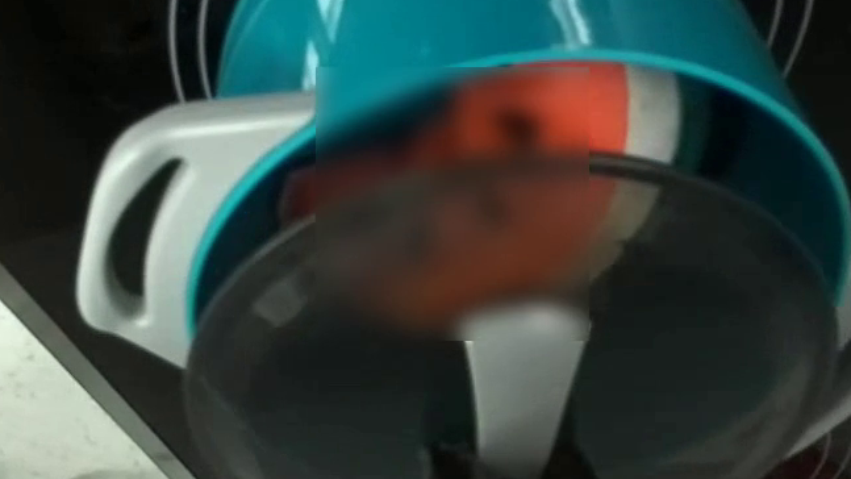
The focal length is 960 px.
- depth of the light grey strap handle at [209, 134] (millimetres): 136
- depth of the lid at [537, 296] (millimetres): 146
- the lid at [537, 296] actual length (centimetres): 10.4
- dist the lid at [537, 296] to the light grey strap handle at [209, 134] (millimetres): 54
